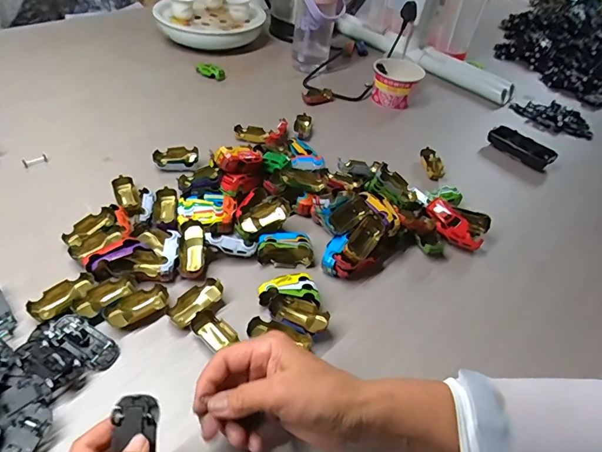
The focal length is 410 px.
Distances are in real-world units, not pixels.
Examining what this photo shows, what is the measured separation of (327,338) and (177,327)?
0.507 feet

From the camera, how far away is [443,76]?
839 millimetres

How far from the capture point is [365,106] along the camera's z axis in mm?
795

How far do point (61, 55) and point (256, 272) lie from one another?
68.9cm

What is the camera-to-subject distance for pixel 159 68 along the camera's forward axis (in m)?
0.849

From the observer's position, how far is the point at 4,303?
0.403m

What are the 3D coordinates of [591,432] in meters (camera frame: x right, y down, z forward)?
(0.220, 0.156, 0.317)

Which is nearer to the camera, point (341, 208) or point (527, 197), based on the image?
point (341, 208)

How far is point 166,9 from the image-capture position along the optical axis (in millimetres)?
891

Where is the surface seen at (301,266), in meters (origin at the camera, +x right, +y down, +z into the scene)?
(0.000, 0.049, 0.498)

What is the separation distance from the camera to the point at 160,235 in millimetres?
498

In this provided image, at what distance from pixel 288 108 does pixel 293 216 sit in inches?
12.73

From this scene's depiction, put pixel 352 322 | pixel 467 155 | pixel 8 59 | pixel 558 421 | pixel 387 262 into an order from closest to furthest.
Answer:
pixel 558 421 < pixel 352 322 < pixel 387 262 < pixel 467 155 < pixel 8 59

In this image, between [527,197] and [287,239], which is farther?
[527,197]

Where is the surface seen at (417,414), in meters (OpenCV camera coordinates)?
(0.085, 0.139, 0.304)

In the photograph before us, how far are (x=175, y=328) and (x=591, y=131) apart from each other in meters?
0.724

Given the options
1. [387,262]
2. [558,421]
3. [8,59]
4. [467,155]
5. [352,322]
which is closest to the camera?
[558,421]

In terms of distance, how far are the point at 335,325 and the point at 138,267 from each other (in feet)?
0.752

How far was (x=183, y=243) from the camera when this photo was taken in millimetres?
481

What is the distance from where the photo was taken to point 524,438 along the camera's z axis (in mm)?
309

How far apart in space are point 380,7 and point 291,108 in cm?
42.4

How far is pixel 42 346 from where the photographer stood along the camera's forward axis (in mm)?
371

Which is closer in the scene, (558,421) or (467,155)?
(558,421)
